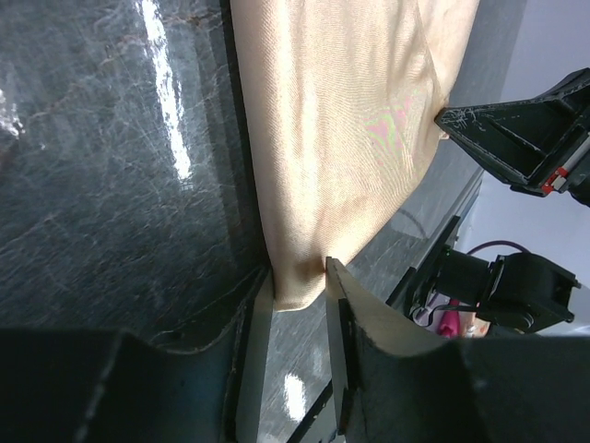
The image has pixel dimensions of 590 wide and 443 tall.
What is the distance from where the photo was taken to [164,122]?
0.299ft

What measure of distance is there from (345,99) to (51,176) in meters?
0.112

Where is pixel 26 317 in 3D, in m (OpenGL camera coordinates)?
(-0.060, -0.020, -0.078)

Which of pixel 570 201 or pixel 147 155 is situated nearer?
pixel 147 155

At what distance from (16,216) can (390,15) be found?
166mm

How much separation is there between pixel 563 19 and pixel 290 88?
0.604m

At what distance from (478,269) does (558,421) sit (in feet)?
1.545

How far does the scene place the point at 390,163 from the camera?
0.204 metres

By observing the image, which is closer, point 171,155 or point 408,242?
point 171,155

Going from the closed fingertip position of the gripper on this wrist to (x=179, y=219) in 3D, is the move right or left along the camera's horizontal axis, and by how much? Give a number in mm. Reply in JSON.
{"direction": "left", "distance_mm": 34}

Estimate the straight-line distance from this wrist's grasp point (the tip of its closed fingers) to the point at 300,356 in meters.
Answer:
0.088

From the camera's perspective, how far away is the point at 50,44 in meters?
0.066

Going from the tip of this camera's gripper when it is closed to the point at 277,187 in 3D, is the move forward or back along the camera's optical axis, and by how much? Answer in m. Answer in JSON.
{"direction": "back", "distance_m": 0.025}

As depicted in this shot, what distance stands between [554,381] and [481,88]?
0.477 metres

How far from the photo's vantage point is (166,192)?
9.9 cm

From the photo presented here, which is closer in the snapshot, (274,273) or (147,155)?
(147,155)

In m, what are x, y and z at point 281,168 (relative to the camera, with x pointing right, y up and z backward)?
(-0.006, 0.018, -0.121)

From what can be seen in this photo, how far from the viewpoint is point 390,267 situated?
325mm

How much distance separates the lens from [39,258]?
0.076m

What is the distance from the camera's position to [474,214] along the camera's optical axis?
732mm

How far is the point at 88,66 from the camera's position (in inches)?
2.86

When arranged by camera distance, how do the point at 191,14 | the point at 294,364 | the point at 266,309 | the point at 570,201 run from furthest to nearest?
the point at 570,201 > the point at 294,364 > the point at 266,309 > the point at 191,14

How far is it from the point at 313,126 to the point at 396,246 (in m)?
0.212

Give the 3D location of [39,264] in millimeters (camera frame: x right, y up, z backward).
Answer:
(-56, -9, -77)

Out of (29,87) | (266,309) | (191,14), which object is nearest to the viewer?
(29,87)

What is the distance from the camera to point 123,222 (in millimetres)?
91

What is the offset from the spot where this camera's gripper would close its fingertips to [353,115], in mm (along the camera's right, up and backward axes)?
(25, 66, -10)
